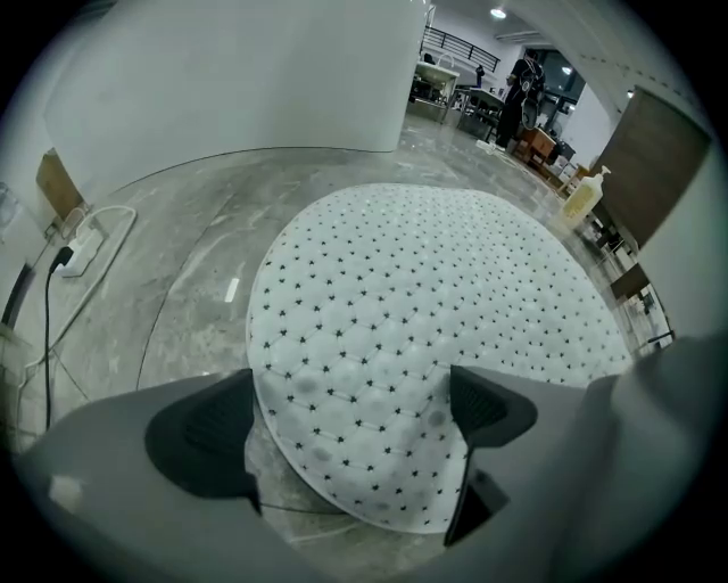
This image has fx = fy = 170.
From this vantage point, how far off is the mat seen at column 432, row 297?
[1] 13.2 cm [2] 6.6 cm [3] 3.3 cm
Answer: 1
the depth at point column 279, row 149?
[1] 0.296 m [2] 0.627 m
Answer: 1
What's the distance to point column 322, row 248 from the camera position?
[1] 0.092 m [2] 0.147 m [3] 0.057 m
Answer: 2
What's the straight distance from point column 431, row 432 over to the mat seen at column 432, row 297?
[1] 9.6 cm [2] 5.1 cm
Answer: 1
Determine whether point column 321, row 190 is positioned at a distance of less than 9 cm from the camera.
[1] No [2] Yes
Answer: 1
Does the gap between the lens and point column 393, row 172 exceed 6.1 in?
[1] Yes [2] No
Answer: 1
